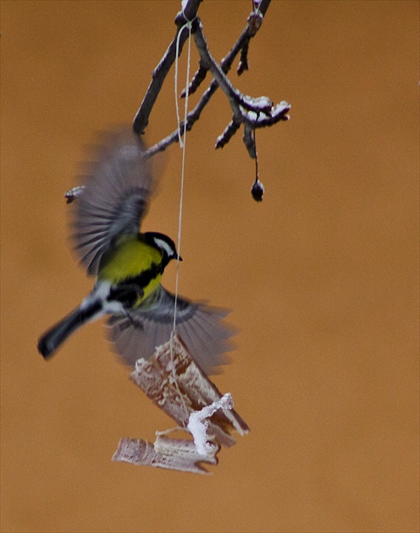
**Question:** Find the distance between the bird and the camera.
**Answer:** 954mm

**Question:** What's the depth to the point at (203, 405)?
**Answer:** 860mm

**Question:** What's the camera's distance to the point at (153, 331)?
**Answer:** 1009mm

